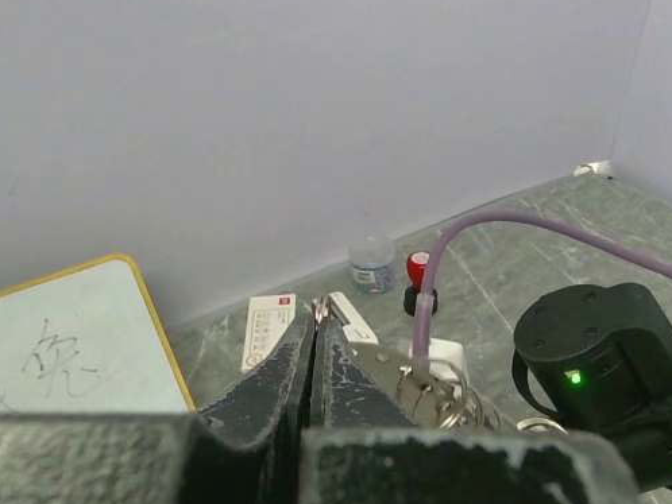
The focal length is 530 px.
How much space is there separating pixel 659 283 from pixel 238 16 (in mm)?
582

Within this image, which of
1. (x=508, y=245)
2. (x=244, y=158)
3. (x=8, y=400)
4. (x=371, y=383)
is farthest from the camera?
(x=508, y=245)

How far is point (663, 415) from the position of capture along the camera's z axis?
10.08 inches

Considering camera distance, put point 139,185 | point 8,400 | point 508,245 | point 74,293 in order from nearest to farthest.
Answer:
point 8,400 < point 74,293 < point 139,185 < point 508,245

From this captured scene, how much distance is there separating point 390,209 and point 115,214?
368 millimetres

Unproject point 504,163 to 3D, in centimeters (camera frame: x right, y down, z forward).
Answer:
(26.2, -13.7, 82.3)

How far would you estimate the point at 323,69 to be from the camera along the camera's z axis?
1.969 feet

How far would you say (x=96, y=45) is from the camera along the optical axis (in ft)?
1.581

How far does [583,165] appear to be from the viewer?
916 mm

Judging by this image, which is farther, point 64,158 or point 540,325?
point 64,158

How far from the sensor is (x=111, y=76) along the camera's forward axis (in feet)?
1.640

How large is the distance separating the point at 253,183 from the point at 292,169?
52 mm

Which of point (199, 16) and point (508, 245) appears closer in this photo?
point (199, 16)

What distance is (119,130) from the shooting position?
0.528 metres

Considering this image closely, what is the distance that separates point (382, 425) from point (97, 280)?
50.4cm

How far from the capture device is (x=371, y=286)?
66.6 cm

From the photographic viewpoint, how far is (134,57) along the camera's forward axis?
0.502m

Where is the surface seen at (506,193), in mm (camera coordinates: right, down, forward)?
(279, -95, 861)

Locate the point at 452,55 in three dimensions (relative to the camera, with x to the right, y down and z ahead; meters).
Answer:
(0.148, -0.249, 0.674)

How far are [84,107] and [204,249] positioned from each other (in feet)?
0.691

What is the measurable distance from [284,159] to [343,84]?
11.2cm

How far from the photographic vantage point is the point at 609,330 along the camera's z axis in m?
0.253

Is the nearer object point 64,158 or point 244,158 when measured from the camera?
point 64,158
